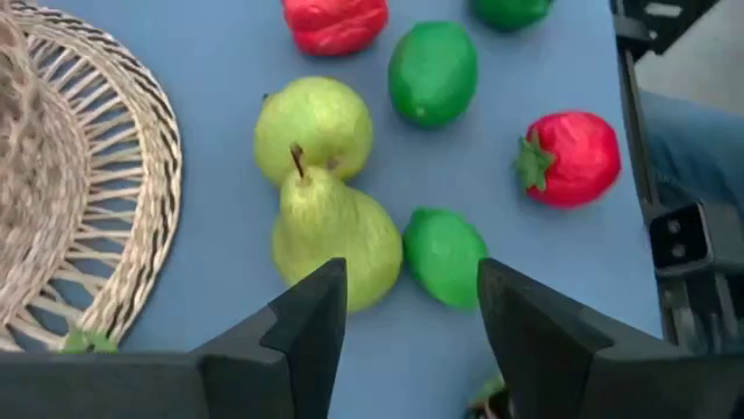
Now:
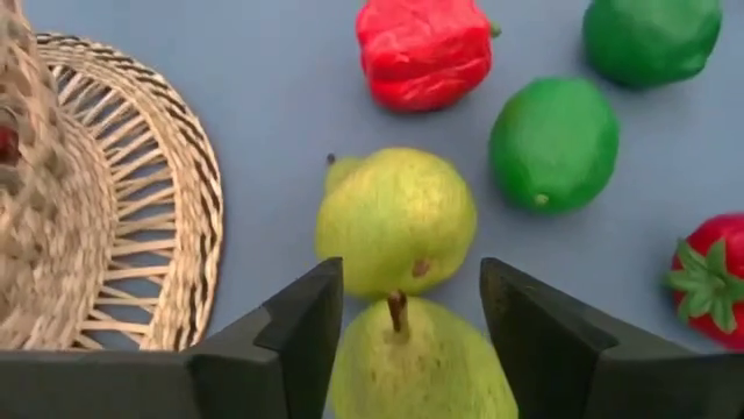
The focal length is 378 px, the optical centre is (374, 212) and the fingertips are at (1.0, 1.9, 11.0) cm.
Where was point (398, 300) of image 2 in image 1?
[297, 151]
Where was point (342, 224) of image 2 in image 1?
[269, 132]
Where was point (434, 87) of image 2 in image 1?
[343, 34]
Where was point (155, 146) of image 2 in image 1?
[114, 94]
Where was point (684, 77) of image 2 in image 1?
[534, 19]
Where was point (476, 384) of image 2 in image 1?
[363, 219]
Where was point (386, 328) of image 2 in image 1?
[297, 178]
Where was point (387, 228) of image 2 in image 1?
[301, 131]
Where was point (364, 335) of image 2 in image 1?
[285, 188]
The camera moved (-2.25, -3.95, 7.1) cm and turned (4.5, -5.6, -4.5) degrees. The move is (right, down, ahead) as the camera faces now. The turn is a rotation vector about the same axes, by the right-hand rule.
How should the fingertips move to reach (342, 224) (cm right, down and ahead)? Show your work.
Same point in image 1: (269, 132)
Lens distortion: small
Without the rotation = (269, 132) rotated by (-4.5, 5.6, 4.5) degrees = (314, 158)
Disparity in y = 158 − 224 = -66 px
Pixels from centre = 158 − 212 = -54 px
Depth = (focal length × move down − pixels from centre × move ahead) ÷ disparity = (378 × (-3.95) − (-54) × 7.1) ÷ (-66) = (-1493.1 − (-383.4)) ÷ (-66) = -1109.7 ÷ (-66) = 16.8 cm
Right of the camera = (x − centre x) × depth ÷ focal length = (342 − 374) × 16.8 ÷ 378 = -1.4 cm
Down from the camera = (y − centre y) × depth ÷ focal length = (224 − 212) × 16.8 ÷ 378 = 0.5 cm
From the fingertips = (right, down, depth) − fingertips = (-1.4, 0.5, 16.8) − (1.0, 1.9, 11.0) = (-2.4, -1.4, 5.8) cm
If I closed now, would that point be between the fingertips? no
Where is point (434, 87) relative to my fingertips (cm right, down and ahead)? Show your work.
Same point in image 1: (343, 34)
Lens distortion: small
Without the rotation = (343, 34) rotated by (-4.5, 5.6, 4.5) degrees = (393, 69)
Disparity in x = 393 − 434 = -41 px
Pixels from centre = 393 − 374 = 19 px
Depth = (focal length × move right − pixels from centre × move ahead) ÷ disparity = (378 × (-2.25) − 19 × 7.1) ÷ (-41) = (-850.5 − 134.9) ÷ (-41) = -985.4 ÷ (-41) = 24.0 cm
Right of the camera = (x − centre x) × depth ÷ focal length = (434 − 374) × 24.0 ÷ 378 = 3.8 cm
Down from the camera = (y − centre y) × depth ÷ focal length = (87 − 212) × 24.0 ÷ 378 = -7.9 cm
From the fingertips = (right, down, depth) − fingertips = (3.8, -7.9, 24.0) − (1.0, 1.9, 11.0) = (2.8, -9.8, 13.0) cm
If I closed now, would that point be between the fingertips? no
